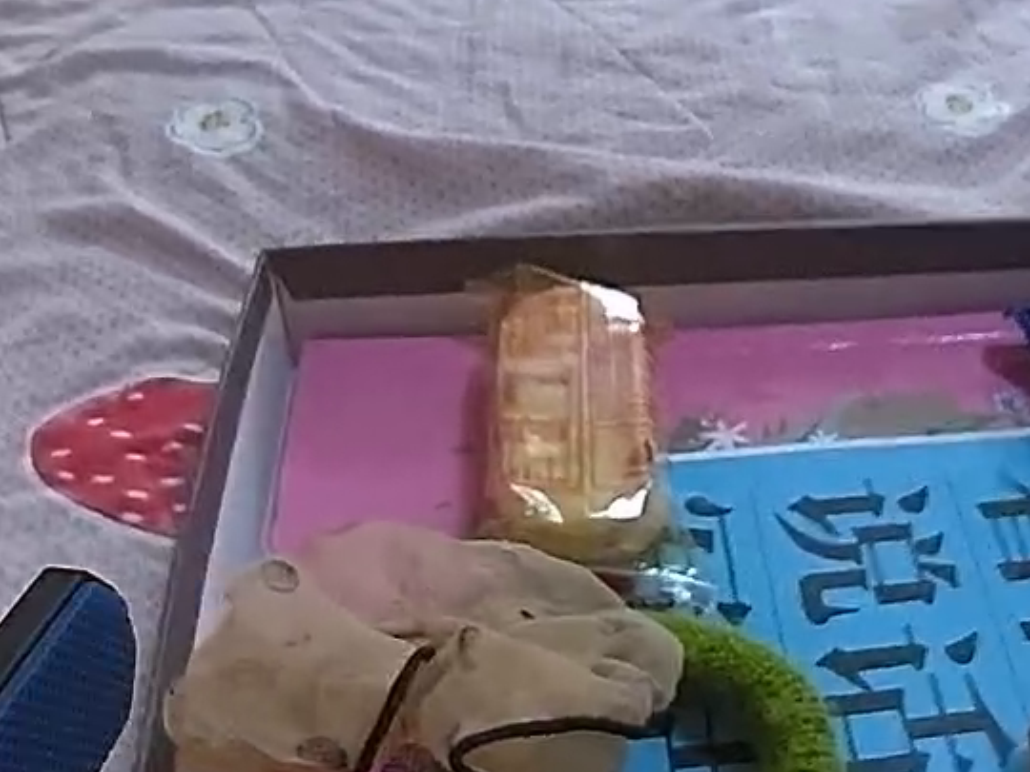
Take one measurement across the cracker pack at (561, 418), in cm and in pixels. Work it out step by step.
Actual size ≈ 3.9 cm
Endpoints: (487, 416), (654, 422)
Apparent size = sqrt((654 - 487)^2 + (422 - 416)^2) = 167 px
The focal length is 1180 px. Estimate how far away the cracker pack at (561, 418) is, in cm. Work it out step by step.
Distance from the camera = focal length * actual size / apparent size = 1180 * 3.9 / 167 = 27.6 cm
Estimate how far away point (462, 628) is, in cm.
18.8
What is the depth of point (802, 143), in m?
0.407
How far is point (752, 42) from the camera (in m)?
0.456
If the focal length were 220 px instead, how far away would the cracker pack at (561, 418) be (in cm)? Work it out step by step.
Distance from the camera = focal length * actual size / apparent size = 220 * 3.9 / 167 = 5.1 cm
